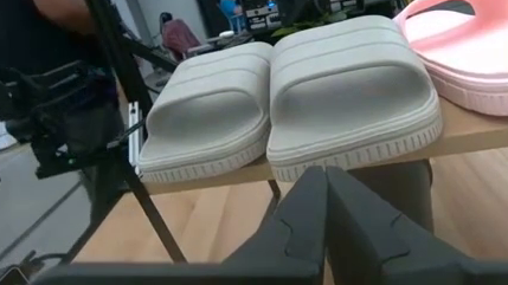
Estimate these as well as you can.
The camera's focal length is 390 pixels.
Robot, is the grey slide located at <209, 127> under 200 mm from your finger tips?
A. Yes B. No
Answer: A. Yes
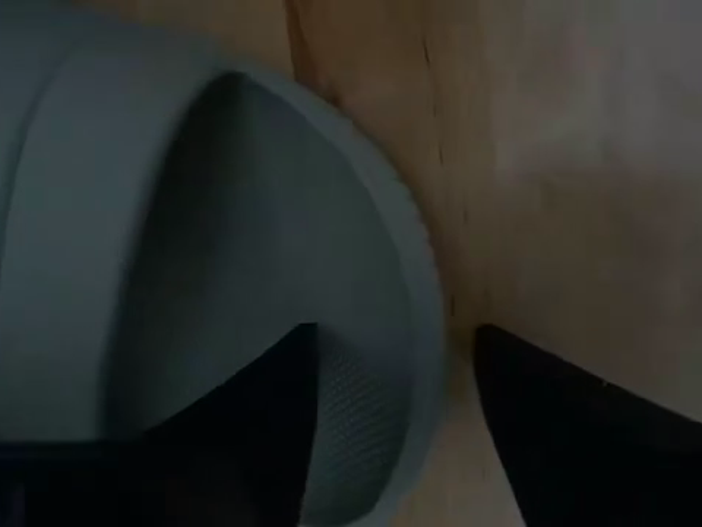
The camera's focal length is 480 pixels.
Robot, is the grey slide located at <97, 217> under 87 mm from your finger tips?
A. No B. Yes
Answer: B. Yes
